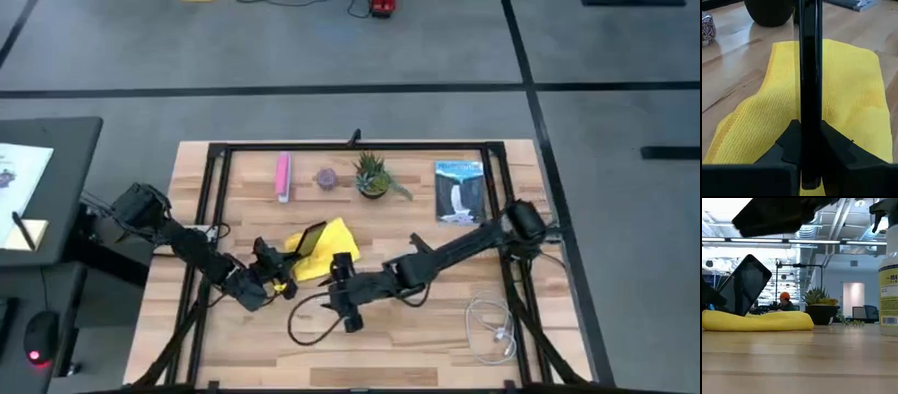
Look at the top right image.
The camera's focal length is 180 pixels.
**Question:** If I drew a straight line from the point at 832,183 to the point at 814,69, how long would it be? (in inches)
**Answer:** Around 2.0 inches, point to point.

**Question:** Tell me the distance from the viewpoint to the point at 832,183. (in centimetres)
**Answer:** Maybe 7.5 centimetres.

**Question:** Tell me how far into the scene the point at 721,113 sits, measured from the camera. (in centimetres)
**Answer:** It's about 22.5 centimetres away.

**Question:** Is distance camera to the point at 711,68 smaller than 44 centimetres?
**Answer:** Yes.

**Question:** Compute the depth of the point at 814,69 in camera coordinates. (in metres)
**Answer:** The camera is 0.085 metres from the point at 814,69.

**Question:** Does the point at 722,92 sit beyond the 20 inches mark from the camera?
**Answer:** No.

